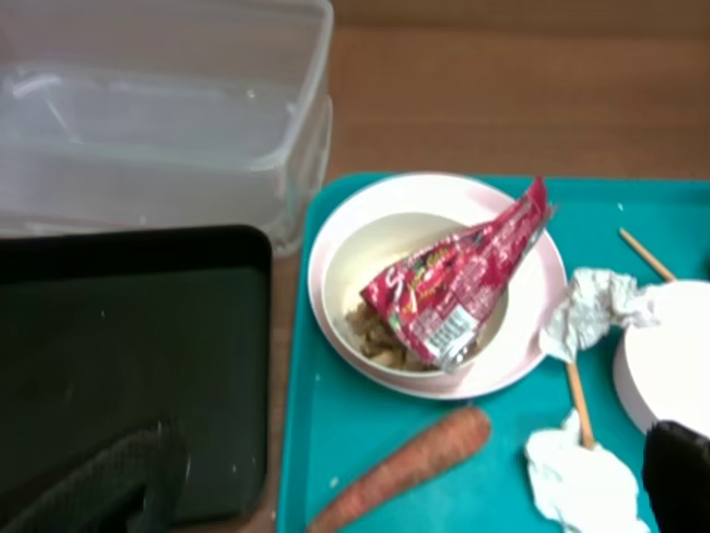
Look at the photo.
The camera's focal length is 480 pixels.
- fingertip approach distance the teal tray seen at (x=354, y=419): 16 centimeters
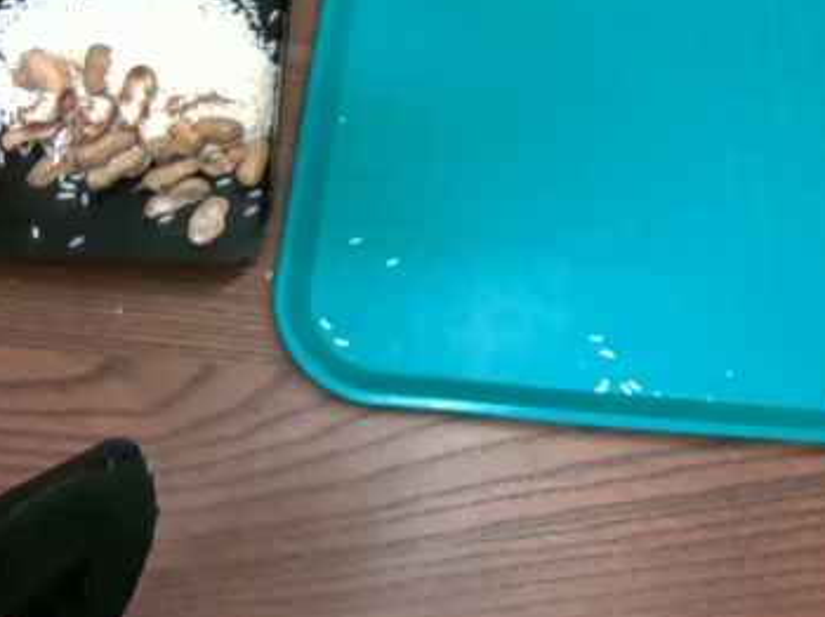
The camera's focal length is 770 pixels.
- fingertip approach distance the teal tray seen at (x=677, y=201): 28 centimeters
